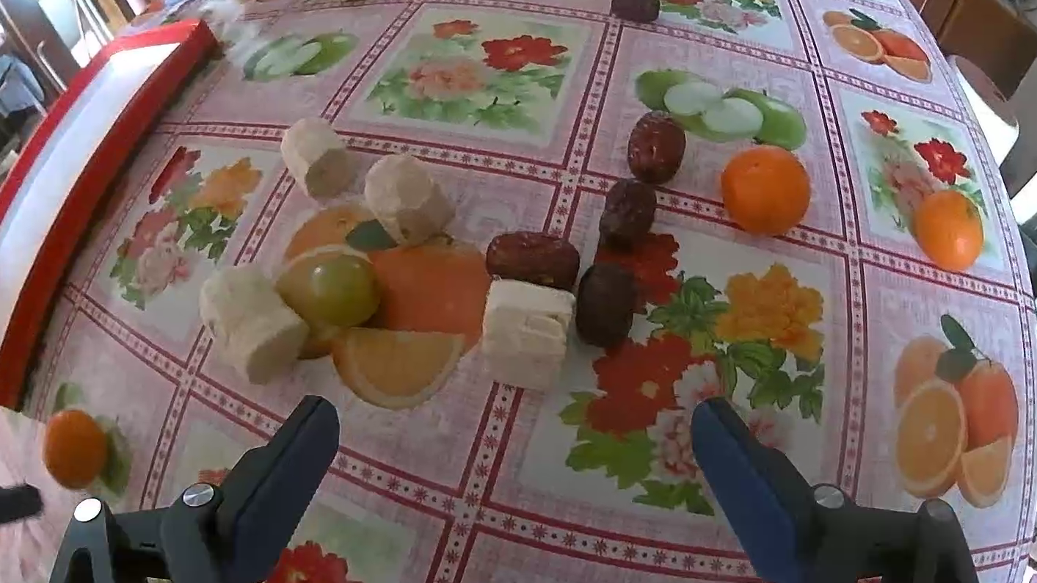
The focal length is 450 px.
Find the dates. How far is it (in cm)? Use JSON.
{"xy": [605, 302], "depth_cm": 13.2}
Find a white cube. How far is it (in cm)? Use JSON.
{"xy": [527, 332], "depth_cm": 11.4}
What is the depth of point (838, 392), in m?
0.122
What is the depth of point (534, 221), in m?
0.162
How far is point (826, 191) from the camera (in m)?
0.157
